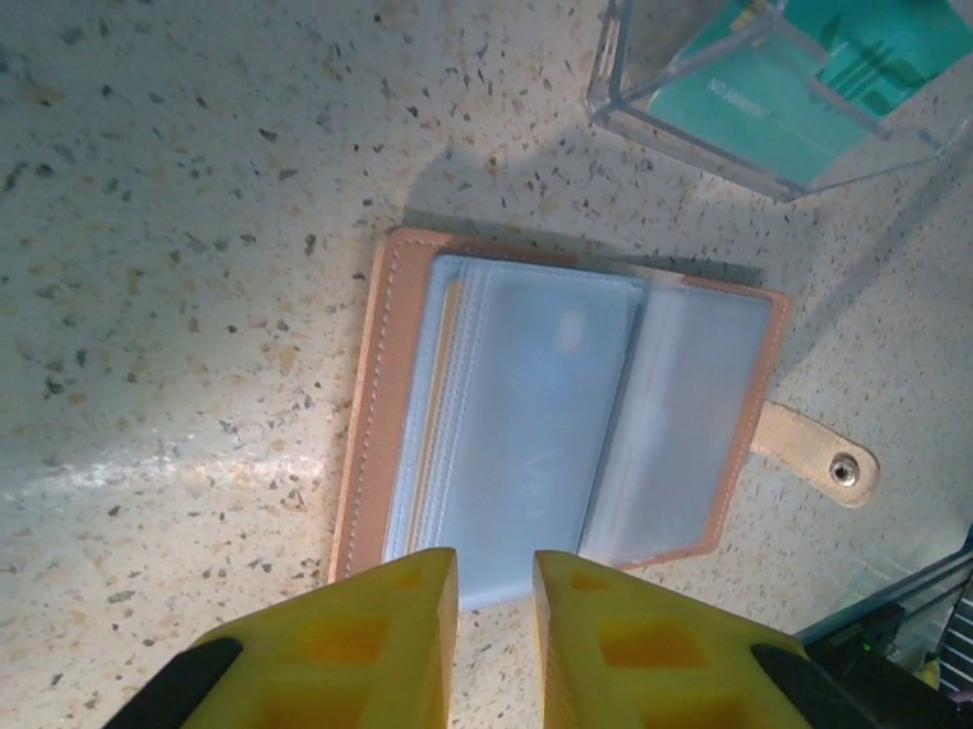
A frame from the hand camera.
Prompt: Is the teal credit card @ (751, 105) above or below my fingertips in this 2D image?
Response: above

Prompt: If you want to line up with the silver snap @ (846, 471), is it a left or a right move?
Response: right

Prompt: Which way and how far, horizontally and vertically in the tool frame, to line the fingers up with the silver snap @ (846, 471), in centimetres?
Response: right: 11.9 cm, then down: 5.1 cm

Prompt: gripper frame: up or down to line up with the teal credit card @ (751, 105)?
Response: up

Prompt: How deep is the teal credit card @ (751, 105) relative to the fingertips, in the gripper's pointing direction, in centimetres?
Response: 10.7 cm

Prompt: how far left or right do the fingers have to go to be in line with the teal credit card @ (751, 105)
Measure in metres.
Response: right: 0.069 m

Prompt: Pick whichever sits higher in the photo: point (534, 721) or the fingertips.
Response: the fingertips

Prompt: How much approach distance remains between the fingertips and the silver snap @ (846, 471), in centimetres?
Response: 9.6 cm

